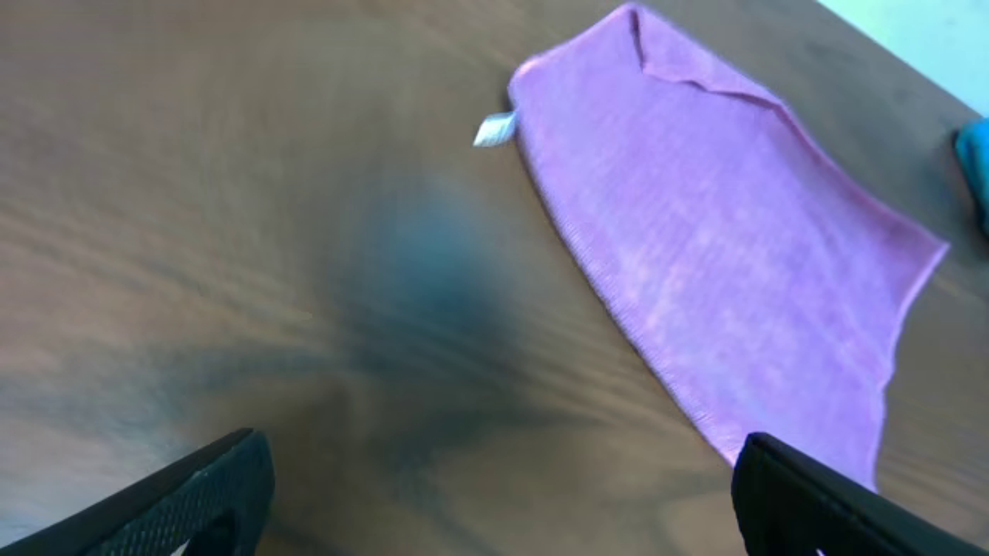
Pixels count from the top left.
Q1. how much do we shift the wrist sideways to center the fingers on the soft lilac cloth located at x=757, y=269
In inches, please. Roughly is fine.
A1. right: 7

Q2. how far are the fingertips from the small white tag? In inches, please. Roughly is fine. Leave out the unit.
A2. 8

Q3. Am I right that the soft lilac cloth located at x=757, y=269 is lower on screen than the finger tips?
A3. no

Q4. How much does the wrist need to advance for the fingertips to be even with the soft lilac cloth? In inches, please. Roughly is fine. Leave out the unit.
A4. 9

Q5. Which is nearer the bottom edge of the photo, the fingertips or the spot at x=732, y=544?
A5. the spot at x=732, y=544

